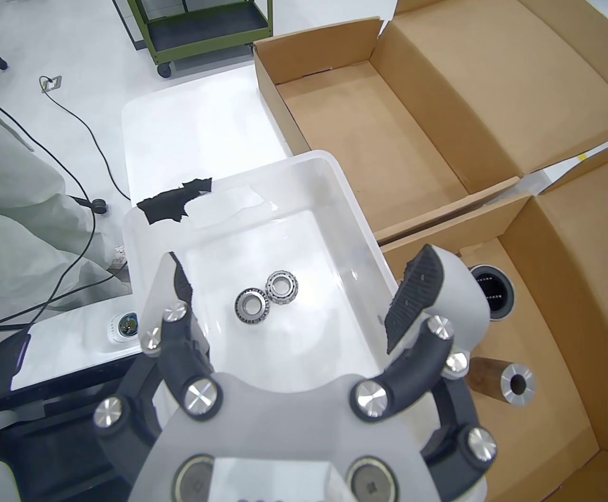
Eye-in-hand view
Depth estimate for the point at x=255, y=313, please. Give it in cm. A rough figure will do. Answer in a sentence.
Relative to the camera, the point at x=255, y=313 sits at a depth of 24 cm.
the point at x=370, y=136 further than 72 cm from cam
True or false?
False.
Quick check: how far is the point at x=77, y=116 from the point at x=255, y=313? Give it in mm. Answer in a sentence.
The direct distance between the point at x=77, y=116 and the point at x=255, y=313 works out to 1581 mm.
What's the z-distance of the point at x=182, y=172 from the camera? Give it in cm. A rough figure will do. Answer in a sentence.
From where the picture was taken, the point at x=182, y=172 is about 31 cm away.
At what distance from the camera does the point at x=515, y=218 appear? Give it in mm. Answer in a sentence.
The camera is separated from the point at x=515, y=218 by 249 mm.
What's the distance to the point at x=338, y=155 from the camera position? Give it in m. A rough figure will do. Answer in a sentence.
From where the picture was taken, the point at x=338, y=155 is about 0.32 m away.
